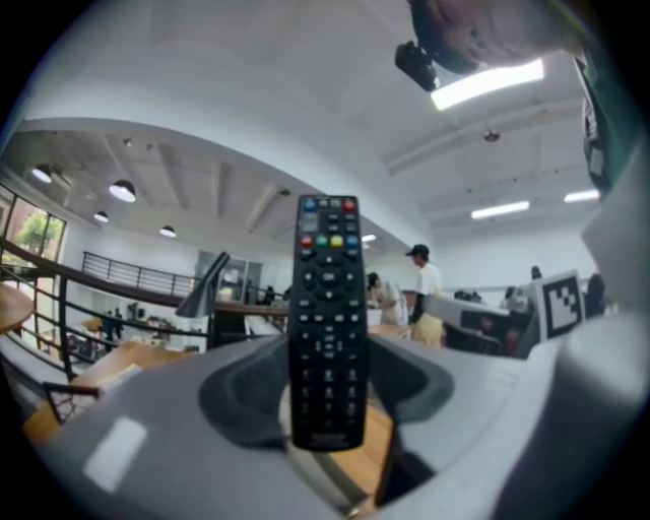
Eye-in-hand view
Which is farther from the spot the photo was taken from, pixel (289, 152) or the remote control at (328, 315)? Pixel (289, 152).
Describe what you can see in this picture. A black remote control with many buttons is held upright in front of the camera, in a bright indoor space with white walls, railings, ceiling lights, desks and several people.
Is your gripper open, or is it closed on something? It's closed on a black remote control.
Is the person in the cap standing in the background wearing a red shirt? No, it's white.
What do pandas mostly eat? Pandas mostly eat bamboo.
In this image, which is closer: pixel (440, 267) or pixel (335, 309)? Pixel (335, 309).
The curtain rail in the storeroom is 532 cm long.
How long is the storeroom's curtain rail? 532 cm
